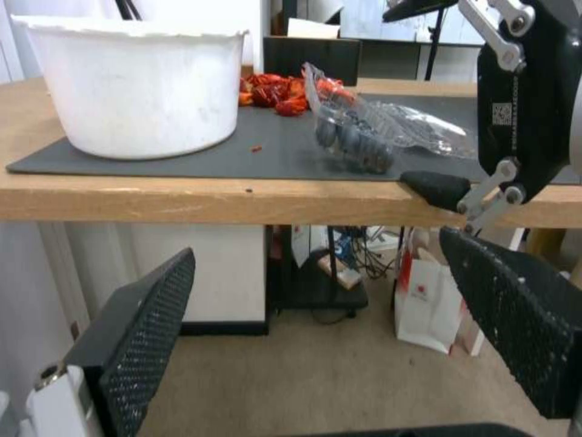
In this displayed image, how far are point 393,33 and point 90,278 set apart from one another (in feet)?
8.072

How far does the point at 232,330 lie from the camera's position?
1165 mm

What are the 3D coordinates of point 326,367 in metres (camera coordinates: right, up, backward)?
(0.133, -0.407, -1.081)

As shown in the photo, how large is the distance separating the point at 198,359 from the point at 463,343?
1.041 meters

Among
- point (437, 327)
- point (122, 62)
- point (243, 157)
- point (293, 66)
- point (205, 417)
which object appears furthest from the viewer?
point (437, 327)

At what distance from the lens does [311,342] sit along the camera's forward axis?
3.807ft

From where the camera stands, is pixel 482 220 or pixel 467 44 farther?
pixel 467 44

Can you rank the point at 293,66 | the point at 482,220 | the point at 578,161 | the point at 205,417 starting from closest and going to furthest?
1. the point at 578,161
2. the point at 482,220
3. the point at 293,66
4. the point at 205,417

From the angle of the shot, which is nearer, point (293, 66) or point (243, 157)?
point (243, 157)

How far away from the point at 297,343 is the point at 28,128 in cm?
97.4

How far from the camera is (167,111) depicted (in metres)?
0.275

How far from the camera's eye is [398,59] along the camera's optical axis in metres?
2.644

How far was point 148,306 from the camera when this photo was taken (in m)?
0.084

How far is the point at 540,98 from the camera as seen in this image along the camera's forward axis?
0.159 m

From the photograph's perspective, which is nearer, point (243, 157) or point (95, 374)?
point (95, 374)

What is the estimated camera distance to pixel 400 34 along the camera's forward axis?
95.98 inches

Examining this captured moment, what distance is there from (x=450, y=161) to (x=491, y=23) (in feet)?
0.589

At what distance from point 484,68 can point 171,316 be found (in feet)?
0.657

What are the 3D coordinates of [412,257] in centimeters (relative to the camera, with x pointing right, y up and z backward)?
(45.0, -10.4, -108.3)

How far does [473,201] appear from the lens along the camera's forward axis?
0.212m

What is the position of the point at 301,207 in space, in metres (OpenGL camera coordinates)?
(0.010, 0.008, -0.254)

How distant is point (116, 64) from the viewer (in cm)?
24.4

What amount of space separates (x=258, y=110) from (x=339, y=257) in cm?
103.2
